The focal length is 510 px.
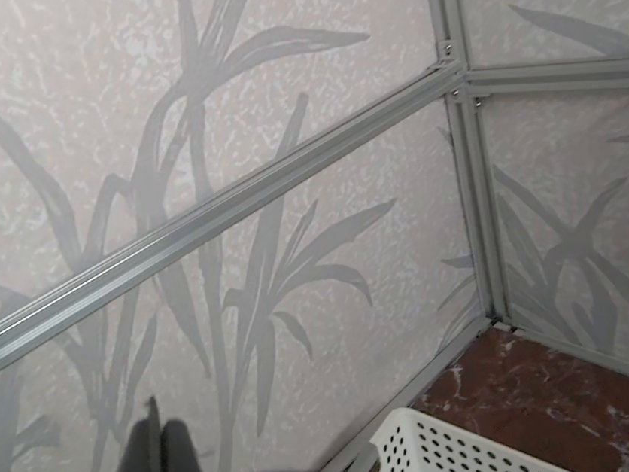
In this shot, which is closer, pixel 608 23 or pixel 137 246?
pixel 137 246

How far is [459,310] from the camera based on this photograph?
0.962 meters

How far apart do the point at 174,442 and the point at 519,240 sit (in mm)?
896

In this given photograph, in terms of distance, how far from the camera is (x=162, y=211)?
53.2 centimetres

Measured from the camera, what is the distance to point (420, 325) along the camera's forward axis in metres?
0.895

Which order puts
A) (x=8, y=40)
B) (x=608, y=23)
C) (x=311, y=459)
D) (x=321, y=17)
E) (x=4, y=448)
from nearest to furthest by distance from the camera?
(x=8, y=40) < (x=4, y=448) < (x=321, y=17) < (x=608, y=23) < (x=311, y=459)

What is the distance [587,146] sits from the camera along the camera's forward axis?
78.7 cm

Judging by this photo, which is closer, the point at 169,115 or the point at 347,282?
the point at 169,115

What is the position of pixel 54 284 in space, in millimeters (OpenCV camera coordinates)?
(-252, 47, 458)

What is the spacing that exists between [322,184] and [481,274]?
15.33 inches

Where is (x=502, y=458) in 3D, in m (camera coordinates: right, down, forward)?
(0.179, 0.210, 0.649)

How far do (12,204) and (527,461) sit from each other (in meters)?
0.567

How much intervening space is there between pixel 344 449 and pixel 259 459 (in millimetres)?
146

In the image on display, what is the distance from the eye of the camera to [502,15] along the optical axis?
758 mm

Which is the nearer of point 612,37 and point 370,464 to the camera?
point 370,464

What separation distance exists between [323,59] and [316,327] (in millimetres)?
332

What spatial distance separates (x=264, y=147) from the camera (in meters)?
0.618

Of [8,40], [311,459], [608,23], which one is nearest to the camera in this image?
[8,40]

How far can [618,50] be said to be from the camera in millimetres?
706

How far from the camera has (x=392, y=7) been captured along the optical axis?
0.729m

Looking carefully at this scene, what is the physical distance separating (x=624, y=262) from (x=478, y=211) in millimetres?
180

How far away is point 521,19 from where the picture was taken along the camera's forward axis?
0.749m

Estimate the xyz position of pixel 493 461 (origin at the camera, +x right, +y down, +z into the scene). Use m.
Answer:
(0.172, 0.216, 0.655)
